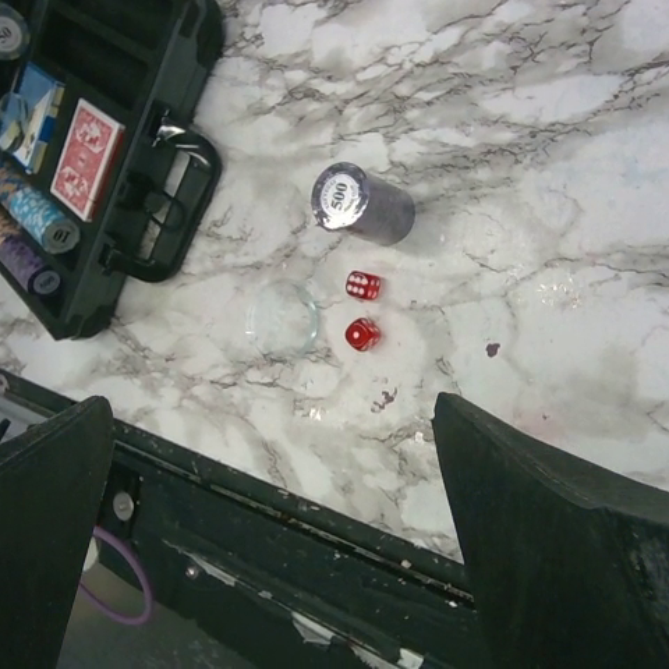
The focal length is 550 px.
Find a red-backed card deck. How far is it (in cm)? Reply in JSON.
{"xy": [92, 138], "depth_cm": 47.4}
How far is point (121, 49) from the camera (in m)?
0.460
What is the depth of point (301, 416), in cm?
42.2
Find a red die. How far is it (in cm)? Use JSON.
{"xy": [363, 286], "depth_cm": 37.1}
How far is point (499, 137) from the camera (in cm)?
33.4
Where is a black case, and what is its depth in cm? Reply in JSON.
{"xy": [140, 59], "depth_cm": 45.0}
